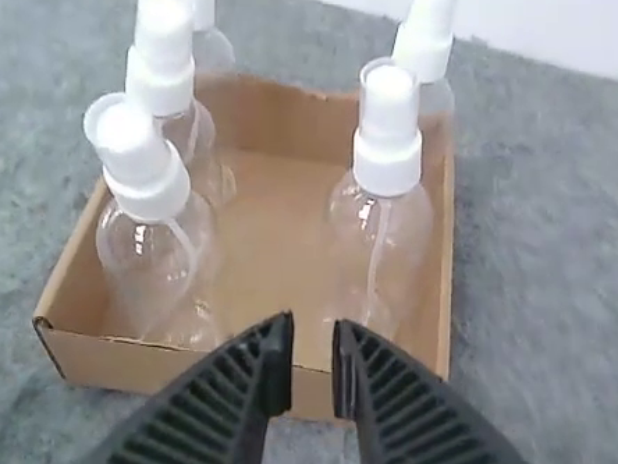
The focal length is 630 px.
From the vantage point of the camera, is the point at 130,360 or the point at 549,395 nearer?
the point at 130,360

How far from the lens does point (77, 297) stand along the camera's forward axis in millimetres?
296

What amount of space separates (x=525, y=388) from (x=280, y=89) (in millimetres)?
220

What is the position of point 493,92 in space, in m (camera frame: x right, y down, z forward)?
(0.147, -0.111, 0.487)

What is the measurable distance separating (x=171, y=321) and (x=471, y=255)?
0.187 meters

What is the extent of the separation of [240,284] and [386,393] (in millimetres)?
249

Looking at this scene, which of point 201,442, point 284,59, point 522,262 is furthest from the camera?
point 284,59

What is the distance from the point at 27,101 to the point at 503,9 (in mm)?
359

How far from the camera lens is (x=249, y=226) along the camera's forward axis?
1.240ft

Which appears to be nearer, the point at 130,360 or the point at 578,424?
the point at 130,360

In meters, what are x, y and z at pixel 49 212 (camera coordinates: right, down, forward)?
(-0.146, -0.011, 0.368)

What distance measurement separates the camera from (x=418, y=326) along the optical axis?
0.319m

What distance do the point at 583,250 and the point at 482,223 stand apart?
6.9 centimetres

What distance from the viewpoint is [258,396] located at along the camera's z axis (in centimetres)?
11.2

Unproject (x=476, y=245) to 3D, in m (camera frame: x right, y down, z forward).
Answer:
(0.107, 0.009, 0.396)

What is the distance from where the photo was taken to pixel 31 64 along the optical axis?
43.9 centimetres

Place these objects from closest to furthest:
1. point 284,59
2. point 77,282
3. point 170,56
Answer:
point 170,56
point 77,282
point 284,59

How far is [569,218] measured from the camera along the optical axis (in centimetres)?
41.7

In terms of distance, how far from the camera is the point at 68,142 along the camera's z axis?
0.404m

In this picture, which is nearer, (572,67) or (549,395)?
(549,395)

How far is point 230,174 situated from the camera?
39.8cm

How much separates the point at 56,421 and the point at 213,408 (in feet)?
0.775

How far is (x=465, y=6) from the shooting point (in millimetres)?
502
